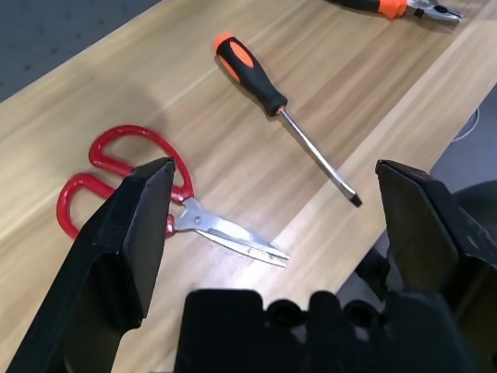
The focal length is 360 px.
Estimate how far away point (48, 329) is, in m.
0.064
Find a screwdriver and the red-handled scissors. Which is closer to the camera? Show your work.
Screwdriver: at (236, 58), depth: about 30.0 cm
Red-handled scissors: at (195, 218), depth: about 25.2 cm
Compare the depths: 25.2 < 30.0
Closer to the camera: red-handled scissors
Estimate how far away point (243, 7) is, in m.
0.355
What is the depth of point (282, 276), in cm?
23.8
